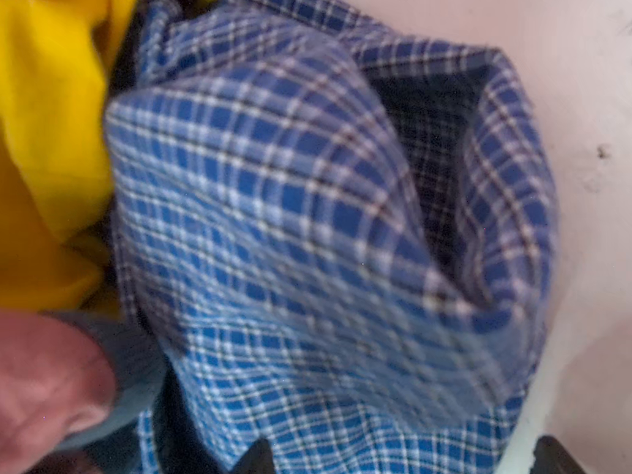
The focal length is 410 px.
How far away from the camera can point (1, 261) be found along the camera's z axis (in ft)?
0.44

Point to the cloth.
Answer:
(329, 240)

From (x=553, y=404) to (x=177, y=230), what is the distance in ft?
0.31

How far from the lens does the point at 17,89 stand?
10.6 cm

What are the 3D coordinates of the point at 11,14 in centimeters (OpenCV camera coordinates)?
(-6.4, -4.6, 10.4)

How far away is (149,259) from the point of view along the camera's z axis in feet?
0.36

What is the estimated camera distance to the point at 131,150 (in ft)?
0.32

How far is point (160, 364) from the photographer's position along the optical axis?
113 millimetres

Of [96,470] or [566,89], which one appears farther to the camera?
[96,470]

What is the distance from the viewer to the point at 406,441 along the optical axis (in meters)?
0.10

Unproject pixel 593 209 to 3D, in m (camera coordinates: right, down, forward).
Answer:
(0.064, -0.006, 0.084)

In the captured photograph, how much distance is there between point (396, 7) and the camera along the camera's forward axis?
11.9 cm

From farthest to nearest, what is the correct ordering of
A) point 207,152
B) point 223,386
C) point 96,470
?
point 96,470 > point 223,386 > point 207,152

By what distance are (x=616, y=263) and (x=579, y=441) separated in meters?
0.04

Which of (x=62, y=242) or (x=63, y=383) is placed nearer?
(x=63, y=383)

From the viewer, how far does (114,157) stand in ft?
0.35

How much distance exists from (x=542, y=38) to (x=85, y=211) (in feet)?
0.42

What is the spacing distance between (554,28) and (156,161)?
94 millimetres
